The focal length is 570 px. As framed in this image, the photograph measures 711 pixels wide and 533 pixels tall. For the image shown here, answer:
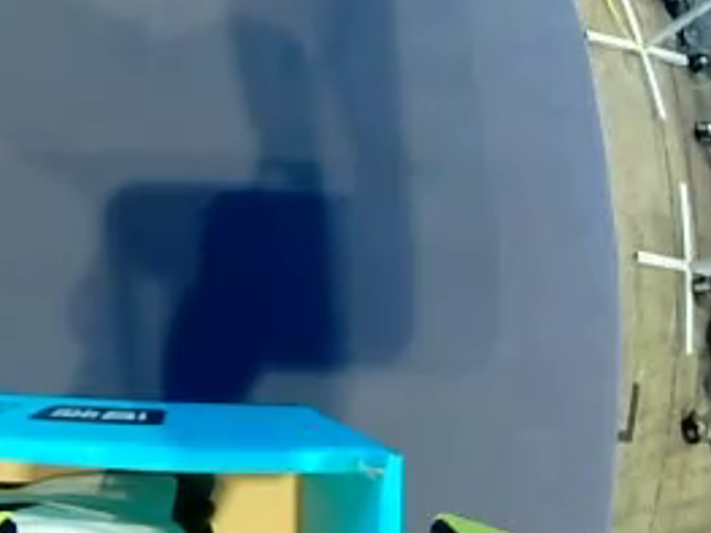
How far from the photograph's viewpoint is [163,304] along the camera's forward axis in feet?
1.002

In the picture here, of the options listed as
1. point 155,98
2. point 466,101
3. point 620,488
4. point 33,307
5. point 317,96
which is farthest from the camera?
point 620,488

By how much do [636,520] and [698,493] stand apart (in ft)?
0.938

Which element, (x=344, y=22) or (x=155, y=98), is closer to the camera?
(x=155, y=98)

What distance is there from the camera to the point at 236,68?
1.111ft

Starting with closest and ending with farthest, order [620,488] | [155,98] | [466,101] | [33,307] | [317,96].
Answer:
[33,307] < [155,98] < [317,96] < [466,101] < [620,488]

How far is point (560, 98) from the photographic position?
1.340 feet

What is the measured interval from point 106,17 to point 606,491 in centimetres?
47.8

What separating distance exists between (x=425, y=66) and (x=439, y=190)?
89 mm

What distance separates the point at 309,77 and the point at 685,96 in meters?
1.699

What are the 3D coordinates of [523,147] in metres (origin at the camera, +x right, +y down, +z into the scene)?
(0.121, -0.084, 0.389)

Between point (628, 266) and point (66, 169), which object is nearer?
point (66, 169)

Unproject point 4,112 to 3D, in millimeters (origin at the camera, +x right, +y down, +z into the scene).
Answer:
(-209, -100, 293)

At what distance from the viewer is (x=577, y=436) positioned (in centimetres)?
37.2

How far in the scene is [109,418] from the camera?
0.218 metres

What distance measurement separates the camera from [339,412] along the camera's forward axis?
0.325 meters

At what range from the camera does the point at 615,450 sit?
381 mm

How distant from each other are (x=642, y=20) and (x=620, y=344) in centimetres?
161.3

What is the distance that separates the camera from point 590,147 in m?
0.410

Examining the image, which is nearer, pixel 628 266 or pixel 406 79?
pixel 406 79

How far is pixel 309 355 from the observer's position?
32.5cm

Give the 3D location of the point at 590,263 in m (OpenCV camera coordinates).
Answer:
(0.173, -0.004, 0.393)

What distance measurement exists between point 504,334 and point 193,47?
26.9cm
